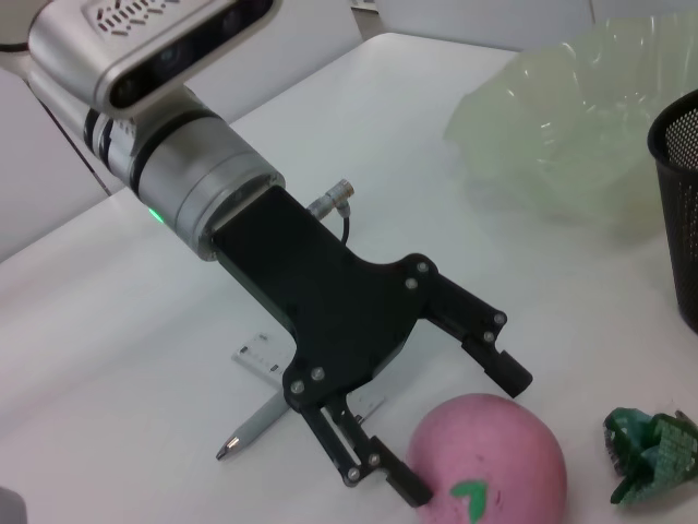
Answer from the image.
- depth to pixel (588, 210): 0.411 m
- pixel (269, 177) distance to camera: 0.297 m
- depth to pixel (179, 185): 0.287 m
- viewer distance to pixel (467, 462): 0.259 m
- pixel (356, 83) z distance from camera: 0.820 m
